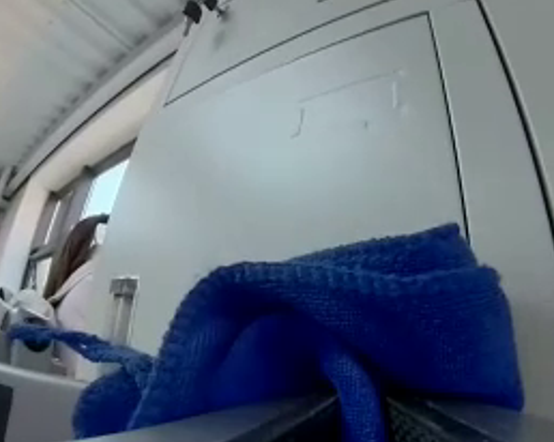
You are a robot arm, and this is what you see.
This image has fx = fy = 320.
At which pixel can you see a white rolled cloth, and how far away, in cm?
I can't spot any white rolled cloth.

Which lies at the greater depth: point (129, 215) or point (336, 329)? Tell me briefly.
Looks like point (129, 215).

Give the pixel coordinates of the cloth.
(321, 314)

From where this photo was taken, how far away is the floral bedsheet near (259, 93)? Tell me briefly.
The camera can't see the floral bedsheet from here.

